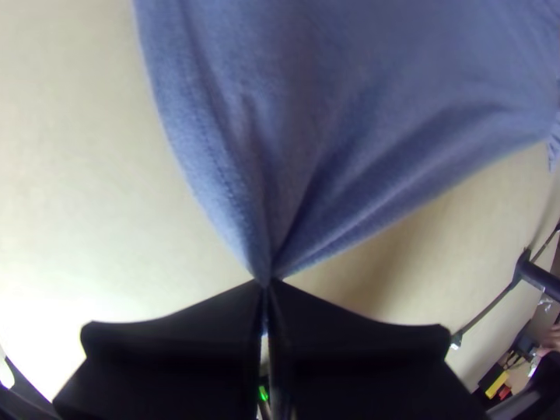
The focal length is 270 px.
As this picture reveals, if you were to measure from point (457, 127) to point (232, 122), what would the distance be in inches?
6.65

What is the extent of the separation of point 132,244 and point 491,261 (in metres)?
0.339

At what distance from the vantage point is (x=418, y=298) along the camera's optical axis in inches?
7.97

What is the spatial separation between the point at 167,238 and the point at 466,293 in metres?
0.288

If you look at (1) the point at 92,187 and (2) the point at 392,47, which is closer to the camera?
(1) the point at 92,187

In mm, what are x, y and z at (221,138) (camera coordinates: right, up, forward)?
(-29, 36, 129)

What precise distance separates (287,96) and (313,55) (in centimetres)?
3.0

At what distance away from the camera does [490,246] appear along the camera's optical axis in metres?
0.220

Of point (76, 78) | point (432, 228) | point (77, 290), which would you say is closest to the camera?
point (76, 78)

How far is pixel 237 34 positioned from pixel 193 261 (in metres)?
0.127

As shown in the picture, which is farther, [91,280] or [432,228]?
[432,228]

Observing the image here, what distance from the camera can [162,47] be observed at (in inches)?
4.33

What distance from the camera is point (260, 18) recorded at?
0.116m

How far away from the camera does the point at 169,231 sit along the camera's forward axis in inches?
5.31

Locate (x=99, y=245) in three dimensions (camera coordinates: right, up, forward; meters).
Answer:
(-0.102, -0.020, 0.126)

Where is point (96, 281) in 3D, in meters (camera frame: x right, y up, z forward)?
(-0.110, -0.043, 0.131)

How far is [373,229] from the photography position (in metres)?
0.169

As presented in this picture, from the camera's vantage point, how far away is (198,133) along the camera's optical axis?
12.7 cm

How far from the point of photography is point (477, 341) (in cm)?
28.7

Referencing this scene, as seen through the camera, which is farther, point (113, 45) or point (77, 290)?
point (77, 290)

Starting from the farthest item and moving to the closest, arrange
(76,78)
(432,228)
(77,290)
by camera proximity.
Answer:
(432,228), (77,290), (76,78)

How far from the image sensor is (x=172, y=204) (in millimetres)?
132

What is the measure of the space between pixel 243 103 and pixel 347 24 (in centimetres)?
8.3
